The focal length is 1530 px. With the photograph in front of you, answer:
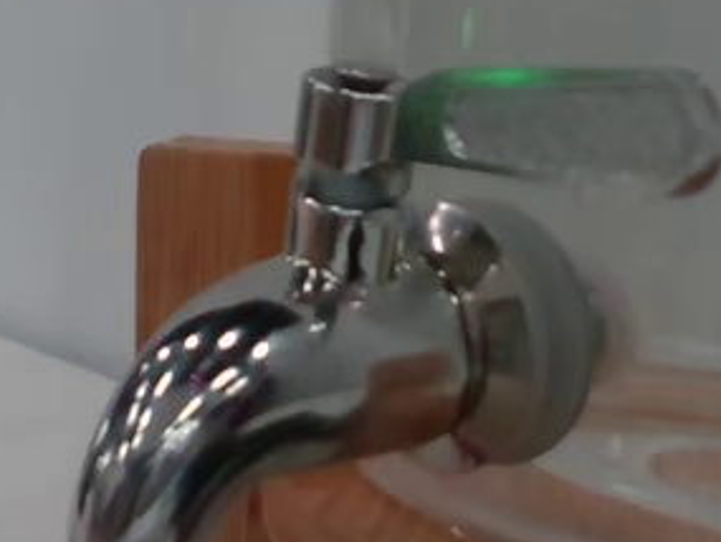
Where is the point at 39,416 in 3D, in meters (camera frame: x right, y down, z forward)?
(-0.115, 0.052, 0.550)

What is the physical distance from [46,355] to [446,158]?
0.489 m

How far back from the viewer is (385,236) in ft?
0.556

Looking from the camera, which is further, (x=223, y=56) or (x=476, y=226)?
(x=223, y=56)

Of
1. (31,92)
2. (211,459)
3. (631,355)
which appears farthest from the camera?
(31,92)

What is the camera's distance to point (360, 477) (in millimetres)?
214

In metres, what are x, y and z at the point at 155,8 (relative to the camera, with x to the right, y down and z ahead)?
(-0.072, -0.091, 0.537)

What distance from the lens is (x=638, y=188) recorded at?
0.133 metres

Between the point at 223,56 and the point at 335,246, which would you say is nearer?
the point at 335,246

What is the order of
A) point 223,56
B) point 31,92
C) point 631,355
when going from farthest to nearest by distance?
point 31,92 → point 223,56 → point 631,355

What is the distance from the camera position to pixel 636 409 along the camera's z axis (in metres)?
0.191

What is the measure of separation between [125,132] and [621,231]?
39.7 centimetres

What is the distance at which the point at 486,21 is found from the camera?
18.8 centimetres

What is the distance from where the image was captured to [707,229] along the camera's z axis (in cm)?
18.2

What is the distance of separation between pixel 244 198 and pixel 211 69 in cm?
28.3

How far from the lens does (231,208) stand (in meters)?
0.248

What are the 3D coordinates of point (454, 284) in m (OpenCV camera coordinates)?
(0.011, 0.002, 0.179)

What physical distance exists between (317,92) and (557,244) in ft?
0.123

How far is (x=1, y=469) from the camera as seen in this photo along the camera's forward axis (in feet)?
1.630

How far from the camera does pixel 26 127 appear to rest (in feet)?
1.970

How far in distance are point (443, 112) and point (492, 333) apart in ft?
0.114

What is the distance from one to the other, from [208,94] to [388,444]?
1.191 ft

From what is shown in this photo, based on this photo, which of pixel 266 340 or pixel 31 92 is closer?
pixel 266 340
